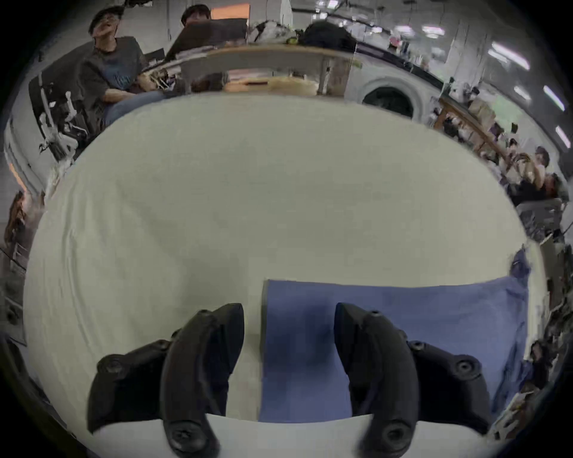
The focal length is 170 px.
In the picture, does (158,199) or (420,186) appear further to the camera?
(420,186)

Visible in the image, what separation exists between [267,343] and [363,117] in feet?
1.467

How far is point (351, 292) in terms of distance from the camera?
0.118 meters

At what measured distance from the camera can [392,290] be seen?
0.120m

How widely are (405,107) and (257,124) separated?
3.240 feet

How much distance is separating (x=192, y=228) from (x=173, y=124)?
0.297 metres

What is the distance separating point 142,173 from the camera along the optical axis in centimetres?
17.9

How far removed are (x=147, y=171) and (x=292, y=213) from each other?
0.218 m

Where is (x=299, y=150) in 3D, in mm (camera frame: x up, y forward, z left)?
(104, 208, -17)

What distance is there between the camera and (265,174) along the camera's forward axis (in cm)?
17.8

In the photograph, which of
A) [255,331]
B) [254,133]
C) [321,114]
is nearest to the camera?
[255,331]

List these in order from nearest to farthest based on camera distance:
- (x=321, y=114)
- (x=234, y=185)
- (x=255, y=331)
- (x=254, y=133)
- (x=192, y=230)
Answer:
1. (x=255, y=331)
2. (x=192, y=230)
3. (x=234, y=185)
4. (x=254, y=133)
5. (x=321, y=114)

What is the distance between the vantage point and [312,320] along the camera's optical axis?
106 millimetres

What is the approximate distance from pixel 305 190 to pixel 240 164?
0.084 metres

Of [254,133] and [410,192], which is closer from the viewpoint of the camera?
[410,192]

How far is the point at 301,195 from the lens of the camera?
16.5cm

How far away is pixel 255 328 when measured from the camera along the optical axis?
0.102m

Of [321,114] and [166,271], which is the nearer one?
[166,271]

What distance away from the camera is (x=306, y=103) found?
327 mm

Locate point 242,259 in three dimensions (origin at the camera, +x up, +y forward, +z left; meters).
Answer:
(-0.023, 0.128, 0.034)

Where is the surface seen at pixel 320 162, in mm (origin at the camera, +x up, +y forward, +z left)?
(82, 197, -41)

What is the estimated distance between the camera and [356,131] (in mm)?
261

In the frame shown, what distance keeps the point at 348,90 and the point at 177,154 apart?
0.876m
